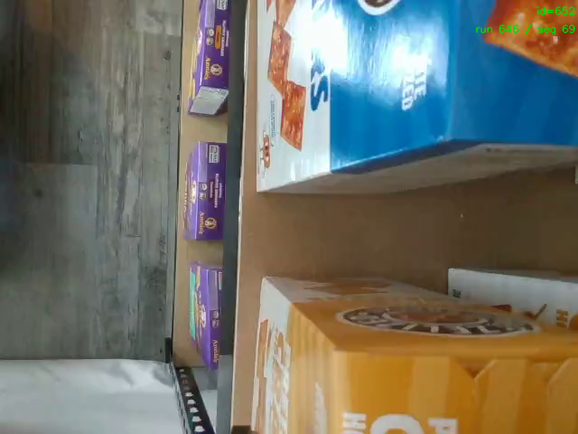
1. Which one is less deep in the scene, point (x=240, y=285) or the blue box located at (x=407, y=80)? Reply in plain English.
That's the blue box located at (x=407, y=80).
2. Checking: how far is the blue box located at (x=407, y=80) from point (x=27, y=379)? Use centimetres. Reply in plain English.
My estimate is 93.5 cm.
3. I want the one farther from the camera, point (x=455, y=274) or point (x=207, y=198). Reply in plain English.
Farther: point (x=207, y=198)
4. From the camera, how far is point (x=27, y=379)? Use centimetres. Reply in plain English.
Roughly 89.6 cm.
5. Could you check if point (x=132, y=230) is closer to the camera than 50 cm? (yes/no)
No.
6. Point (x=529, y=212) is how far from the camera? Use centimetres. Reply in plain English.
It's 37.3 cm away.
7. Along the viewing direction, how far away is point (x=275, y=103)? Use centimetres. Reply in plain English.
The camera is 27.2 cm from point (x=275, y=103).
